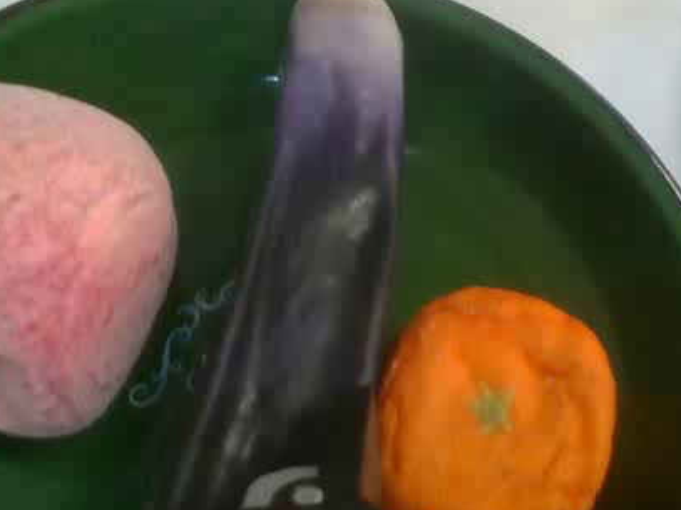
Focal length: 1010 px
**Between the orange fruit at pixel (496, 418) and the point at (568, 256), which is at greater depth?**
The point at (568, 256)

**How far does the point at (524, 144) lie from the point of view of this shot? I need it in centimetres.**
26.4 centimetres

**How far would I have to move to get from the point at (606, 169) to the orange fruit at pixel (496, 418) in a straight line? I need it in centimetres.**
8.5 centimetres

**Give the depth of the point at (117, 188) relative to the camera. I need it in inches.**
8.0 inches

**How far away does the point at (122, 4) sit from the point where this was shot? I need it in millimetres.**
257 millimetres

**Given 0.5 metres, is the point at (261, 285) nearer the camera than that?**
Yes

